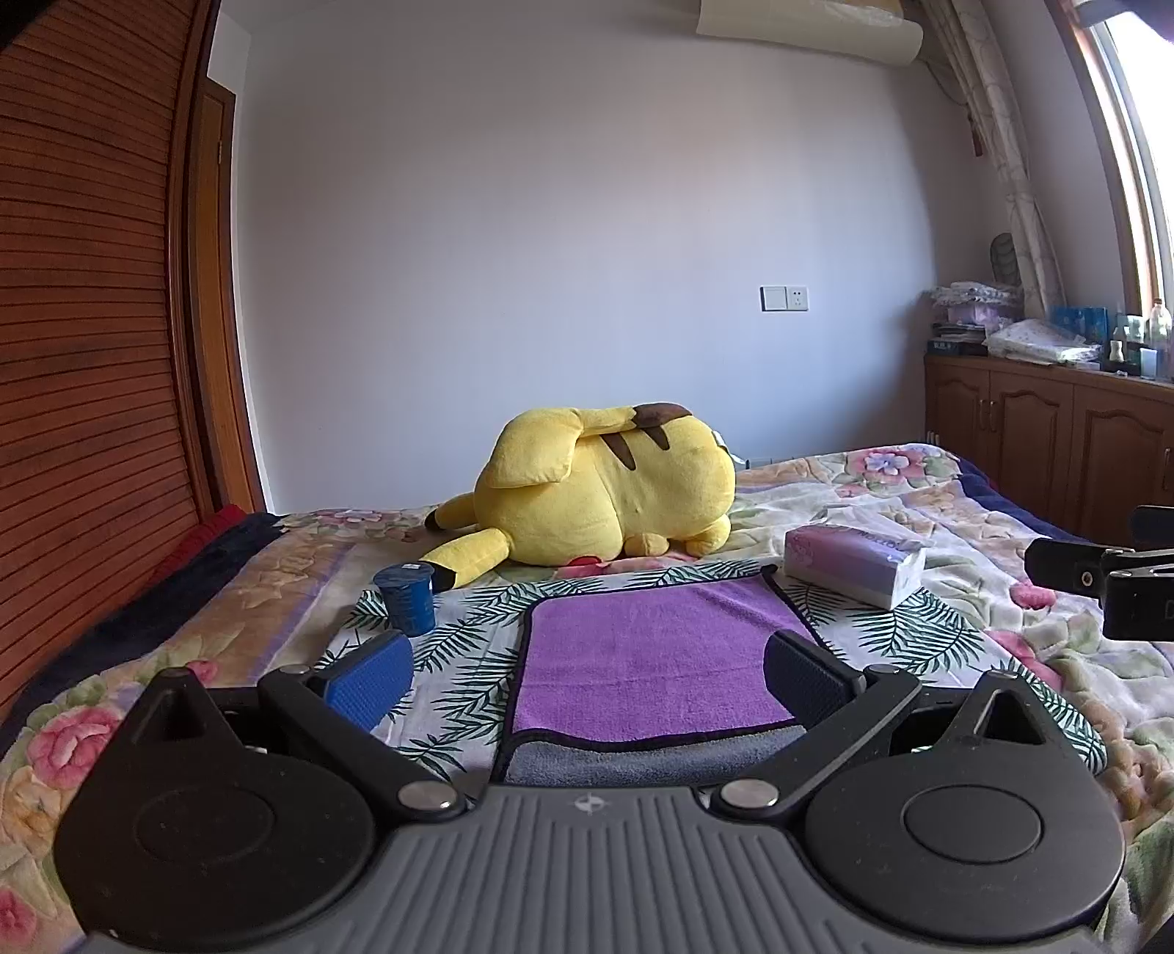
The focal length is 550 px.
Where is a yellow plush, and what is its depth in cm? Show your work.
Pixel: (610, 492)
Edge pixels: (567, 408), (585, 564)
Size in pixels = sqrt((585 - 567)^2 + (564 - 408)^2) = 157 px
True size: about 22.3 cm
Distance = focal length * true size / size in pixels = 550 * 22.3 / 157 = 78.1 cm
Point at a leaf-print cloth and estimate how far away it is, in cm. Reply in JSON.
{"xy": [456, 646], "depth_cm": 53.1}
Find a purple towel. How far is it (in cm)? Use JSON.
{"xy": [646, 657], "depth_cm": 48.2}
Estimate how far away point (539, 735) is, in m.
0.35
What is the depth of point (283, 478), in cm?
176.9
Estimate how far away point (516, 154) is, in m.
1.50
